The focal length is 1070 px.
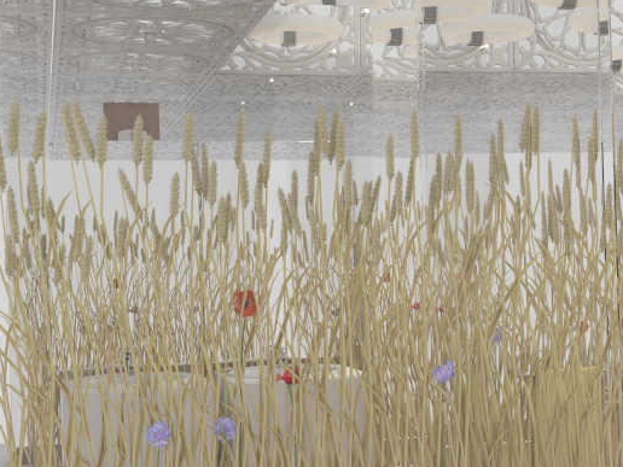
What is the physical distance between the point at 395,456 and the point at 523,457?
1.22 feet

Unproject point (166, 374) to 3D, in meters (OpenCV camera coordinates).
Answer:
(-0.36, 0.35, 2.68)

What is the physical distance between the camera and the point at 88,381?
2634mm

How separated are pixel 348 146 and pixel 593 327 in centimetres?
86

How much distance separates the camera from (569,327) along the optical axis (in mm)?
2956

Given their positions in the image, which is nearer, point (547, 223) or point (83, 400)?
point (83, 400)

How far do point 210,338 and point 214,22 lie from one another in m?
0.80

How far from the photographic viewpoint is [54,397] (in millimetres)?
2614

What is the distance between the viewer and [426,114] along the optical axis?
287 centimetres

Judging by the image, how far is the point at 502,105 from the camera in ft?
9.60

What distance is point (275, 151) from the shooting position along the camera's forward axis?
2769 millimetres

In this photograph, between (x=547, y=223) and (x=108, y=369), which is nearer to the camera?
(x=108, y=369)

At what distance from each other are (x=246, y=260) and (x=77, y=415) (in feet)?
1.86

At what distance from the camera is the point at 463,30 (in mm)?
2906

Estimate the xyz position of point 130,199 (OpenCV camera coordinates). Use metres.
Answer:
(-0.45, -0.08, 2.67)

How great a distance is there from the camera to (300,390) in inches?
109

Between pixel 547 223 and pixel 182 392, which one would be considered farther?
pixel 547 223

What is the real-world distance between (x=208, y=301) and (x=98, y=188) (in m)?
0.39

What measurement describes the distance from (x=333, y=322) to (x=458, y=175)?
0.53m

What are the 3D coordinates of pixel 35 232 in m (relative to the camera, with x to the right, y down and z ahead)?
(-0.67, 0.00, 2.62)

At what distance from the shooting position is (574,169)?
2974 millimetres
